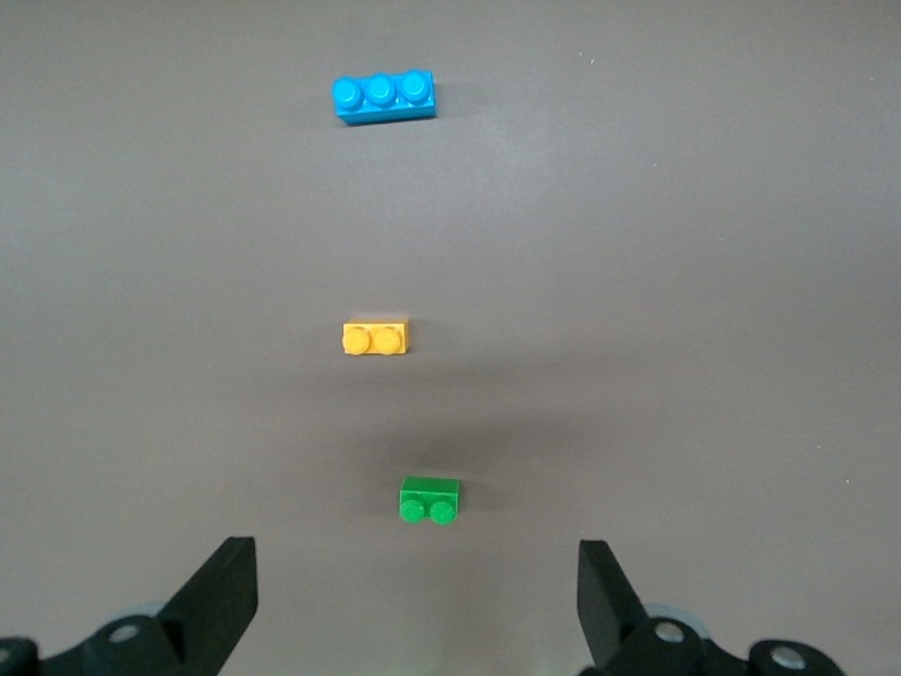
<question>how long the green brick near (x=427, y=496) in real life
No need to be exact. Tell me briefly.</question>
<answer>Looks like 6cm.</answer>
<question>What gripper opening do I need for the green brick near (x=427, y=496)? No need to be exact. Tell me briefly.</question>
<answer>roughly 4cm</answer>
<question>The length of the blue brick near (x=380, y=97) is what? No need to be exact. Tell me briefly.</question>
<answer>9cm or so.</answer>
